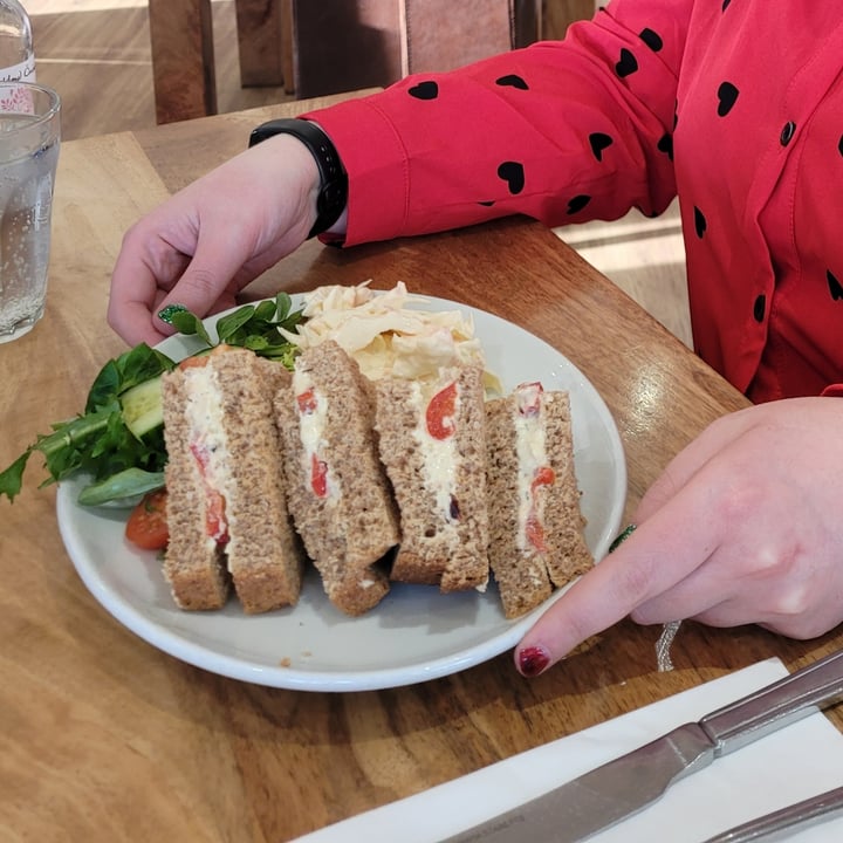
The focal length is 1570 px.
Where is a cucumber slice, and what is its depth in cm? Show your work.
Position in the image: (143, 406)
Edges: (137, 437), (152, 378)
Span in pixels = √((152 − 137)² + (437 − 378)²) = 61 px
Real span ≈ 2.8 cm
Distance = focal length × real span ÷ span in pixels = 1570 × 2.8 ÷ 61 = 72.1 cm
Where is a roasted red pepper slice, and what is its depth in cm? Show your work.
Position in the image: (211, 500)
Edges: (197, 444), (223, 543)
Span in pixels = √((223 − 197)² + (543 − 444)²) = 102 px
Real span ≈ 4.4 cm
Distance = focal length × real span ÷ span in pixels = 1570 × 4.4 ÷ 102 = 67.7 cm
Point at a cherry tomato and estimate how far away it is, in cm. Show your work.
Position in the image: (149, 522)
Edges: (144, 549), (156, 489)
Span in pixels = √((156 − 144)² + (549 − 489)²) = 61 px
Real span ≈ 2.7 cm
Distance = focal length × real span ÷ span in pixels = 1570 × 2.7 ÷ 61 = 69.5 cm
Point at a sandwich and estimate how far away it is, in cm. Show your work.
Position in the image: (336, 475)
Edges: (315, 347), (360, 614)
Span in pixels = √((360 − 315)² + (614 − 347)²) = 271 px
Real span ≈ 11.8 cm
Distance = focal length × real span ÷ span in pixels = 1570 × 11.8 ÷ 271 = 68.4 cm
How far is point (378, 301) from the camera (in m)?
0.800
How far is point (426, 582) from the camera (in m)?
0.662
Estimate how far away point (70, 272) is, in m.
0.887
